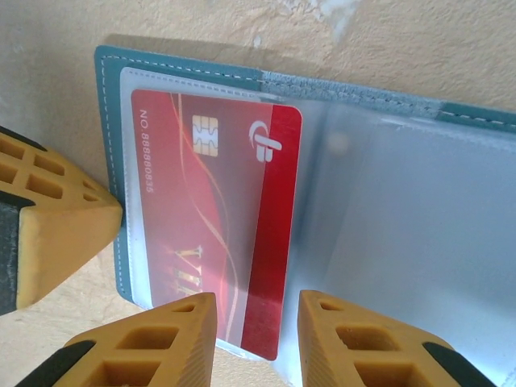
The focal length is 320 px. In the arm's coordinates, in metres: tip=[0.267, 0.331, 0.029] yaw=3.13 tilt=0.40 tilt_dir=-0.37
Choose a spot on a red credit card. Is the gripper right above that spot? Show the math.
Red credit card: at (210, 201)
Where the gripper would land: (267, 291)
Offset right in the image ≈ -0.018 m
Offset up in the image ≈ 0.028 m
Image right, in the arm's axes = (cos(yaw), sin(yaw)) = (cos(3.13), sin(3.13)) = (-1.000, 0.012)
Image up, in the arm's axes = (-sin(yaw), cos(yaw)) = (-0.012, -1.000)
Move = offset right × image right + offset up × image up = -0.018 × (-1.000, 0.012) + 0.028 × (-0.012, -1.000) = (0.018, -0.028) m
Goal = tip + move = (0.267, 0.331) + (0.018, -0.028) = (0.285, 0.303) m
Length of the move = √(0.018² + (-0.028)²) = 0.033 m
Lined up (within 0.02 m)? 0.033 ≥ 0.02, so no
